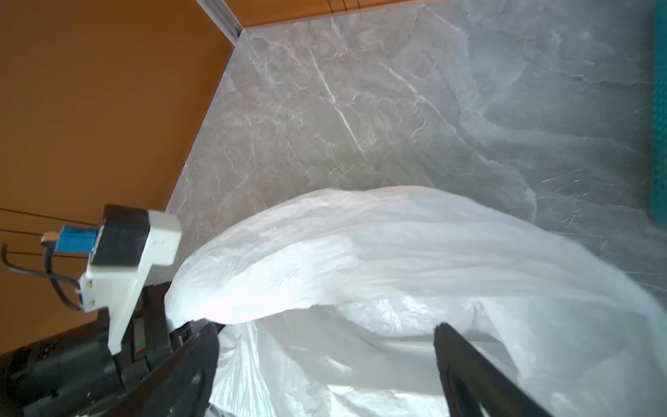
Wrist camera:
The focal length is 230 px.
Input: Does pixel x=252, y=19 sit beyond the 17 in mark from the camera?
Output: yes
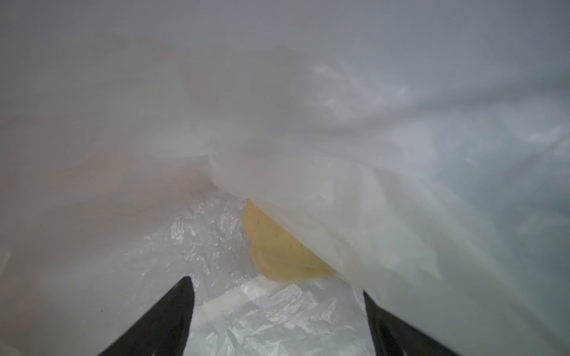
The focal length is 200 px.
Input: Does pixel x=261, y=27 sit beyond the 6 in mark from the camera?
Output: yes
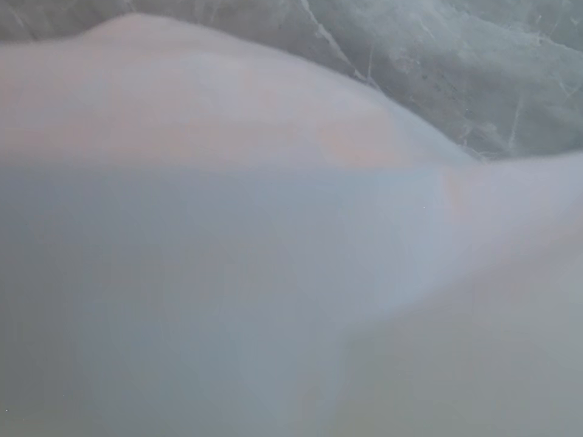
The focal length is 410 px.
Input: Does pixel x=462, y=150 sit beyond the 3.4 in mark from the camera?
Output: yes
